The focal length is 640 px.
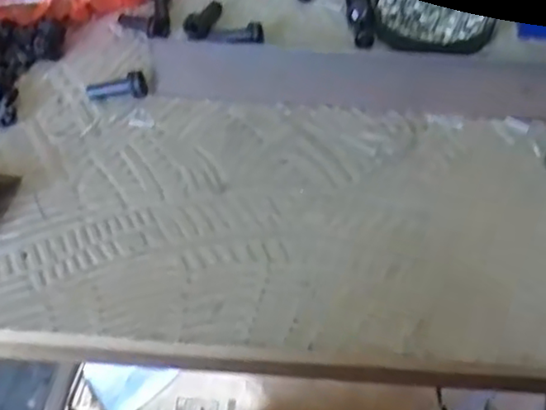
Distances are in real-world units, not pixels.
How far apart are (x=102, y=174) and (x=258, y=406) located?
2.203 ft

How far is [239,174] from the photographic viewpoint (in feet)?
1.266

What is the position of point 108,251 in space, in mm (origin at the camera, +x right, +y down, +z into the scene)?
(-91, 26, 359)

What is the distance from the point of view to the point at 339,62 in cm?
43.8

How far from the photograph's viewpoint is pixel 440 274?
339 millimetres

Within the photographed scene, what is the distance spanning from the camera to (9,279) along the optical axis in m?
0.352

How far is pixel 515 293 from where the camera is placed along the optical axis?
0.330 m

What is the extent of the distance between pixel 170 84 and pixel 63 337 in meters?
0.183

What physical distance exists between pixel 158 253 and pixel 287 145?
105mm

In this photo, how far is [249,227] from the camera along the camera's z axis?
0.361m

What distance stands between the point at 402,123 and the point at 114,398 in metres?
0.784

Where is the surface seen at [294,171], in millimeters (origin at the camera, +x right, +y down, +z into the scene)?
(13, -20, 386)

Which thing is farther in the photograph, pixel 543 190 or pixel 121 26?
pixel 121 26

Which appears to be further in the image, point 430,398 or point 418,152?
point 430,398

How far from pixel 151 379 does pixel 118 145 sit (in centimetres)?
69.0

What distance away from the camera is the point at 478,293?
0.332 metres

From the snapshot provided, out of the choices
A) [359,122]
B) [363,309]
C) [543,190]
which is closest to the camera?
[363,309]

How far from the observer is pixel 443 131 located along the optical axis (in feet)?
1.305

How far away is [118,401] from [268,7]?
74.2cm

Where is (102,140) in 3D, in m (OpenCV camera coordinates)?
(-0.108, -0.041, 0.411)

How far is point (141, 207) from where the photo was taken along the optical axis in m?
0.375

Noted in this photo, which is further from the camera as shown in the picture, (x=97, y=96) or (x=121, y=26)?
(x=121, y=26)

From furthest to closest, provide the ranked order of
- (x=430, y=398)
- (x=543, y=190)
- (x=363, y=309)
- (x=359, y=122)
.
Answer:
(x=430, y=398) → (x=359, y=122) → (x=543, y=190) → (x=363, y=309)
